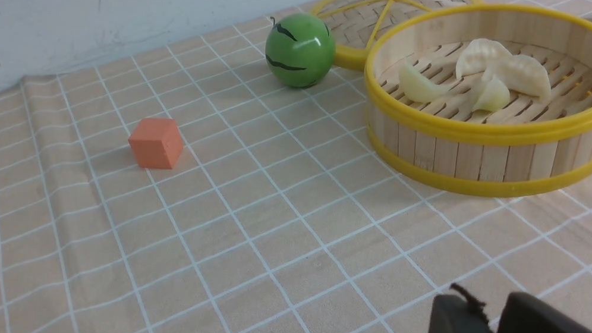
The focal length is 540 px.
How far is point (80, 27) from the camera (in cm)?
69.5
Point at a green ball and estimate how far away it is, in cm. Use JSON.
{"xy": [301, 45], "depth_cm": 55.7}
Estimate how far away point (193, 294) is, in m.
0.407
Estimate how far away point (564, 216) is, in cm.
41.1
